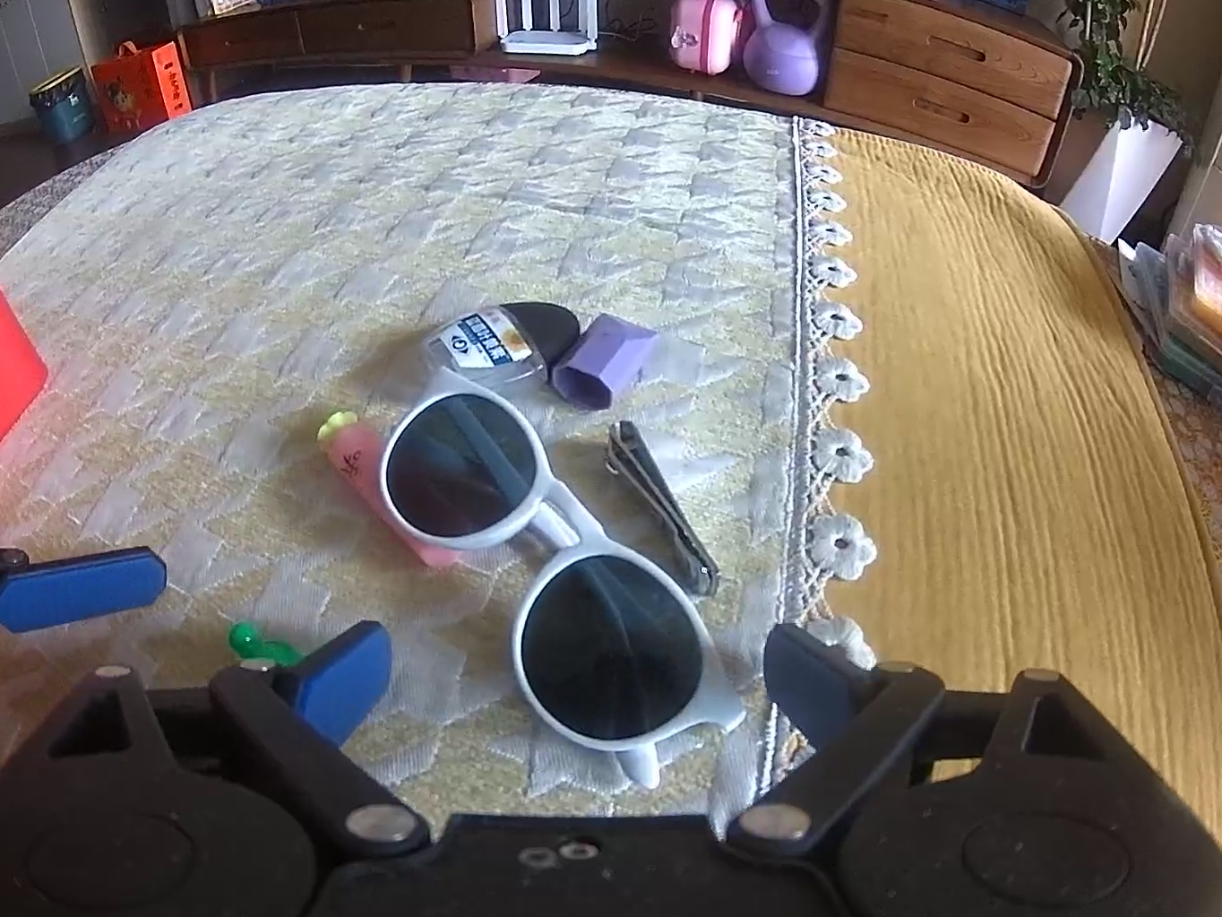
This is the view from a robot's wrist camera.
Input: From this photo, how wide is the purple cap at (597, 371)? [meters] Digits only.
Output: 0.02
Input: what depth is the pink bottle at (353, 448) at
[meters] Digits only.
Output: 0.19
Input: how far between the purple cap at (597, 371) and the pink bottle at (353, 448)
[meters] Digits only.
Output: 0.08
